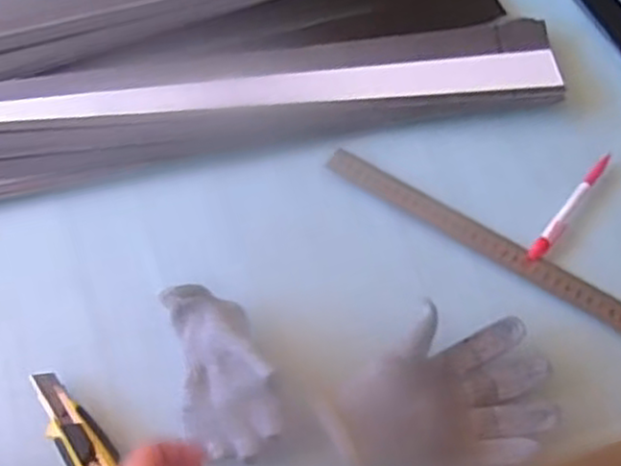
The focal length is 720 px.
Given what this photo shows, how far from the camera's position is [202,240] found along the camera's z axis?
0.653m

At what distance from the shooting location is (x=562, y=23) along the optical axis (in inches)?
29.64

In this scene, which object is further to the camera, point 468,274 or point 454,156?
point 454,156

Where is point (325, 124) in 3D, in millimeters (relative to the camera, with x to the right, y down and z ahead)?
(14, -105, 706)

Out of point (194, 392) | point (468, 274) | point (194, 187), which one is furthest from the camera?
point (194, 187)

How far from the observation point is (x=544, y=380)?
0.583 m

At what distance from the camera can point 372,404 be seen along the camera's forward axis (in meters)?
0.538

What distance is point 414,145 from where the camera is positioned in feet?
2.306

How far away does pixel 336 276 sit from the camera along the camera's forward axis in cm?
63.3

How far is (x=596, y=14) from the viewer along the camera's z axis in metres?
0.773

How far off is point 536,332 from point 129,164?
40.5 cm

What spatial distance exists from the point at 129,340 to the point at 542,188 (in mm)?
410

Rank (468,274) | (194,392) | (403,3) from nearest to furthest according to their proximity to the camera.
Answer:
(194,392), (468,274), (403,3)

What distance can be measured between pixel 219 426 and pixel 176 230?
0.193 meters

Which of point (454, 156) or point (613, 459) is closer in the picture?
point (613, 459)

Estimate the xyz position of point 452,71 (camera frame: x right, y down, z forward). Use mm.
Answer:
(139, -159, 722)

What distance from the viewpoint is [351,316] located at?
612mm

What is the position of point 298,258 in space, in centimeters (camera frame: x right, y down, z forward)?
(-1.2, 2.4, 64.5)

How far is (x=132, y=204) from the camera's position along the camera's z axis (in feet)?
2.204

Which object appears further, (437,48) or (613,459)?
(437,48)

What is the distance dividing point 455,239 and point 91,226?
331 mm

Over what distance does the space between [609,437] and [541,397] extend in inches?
2.39

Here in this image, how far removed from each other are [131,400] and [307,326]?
0.516ft
